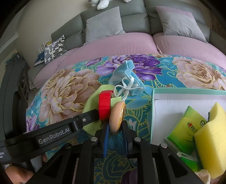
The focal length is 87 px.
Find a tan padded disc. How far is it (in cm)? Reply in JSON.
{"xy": [117, 117], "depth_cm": 10.3}
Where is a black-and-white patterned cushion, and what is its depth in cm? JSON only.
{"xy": [56, 48], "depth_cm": 81.0}
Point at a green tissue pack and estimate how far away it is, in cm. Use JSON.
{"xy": [186, 127], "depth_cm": 8.1}
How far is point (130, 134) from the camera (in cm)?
8.9
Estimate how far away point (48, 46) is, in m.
0.809
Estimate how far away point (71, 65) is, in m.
0.396
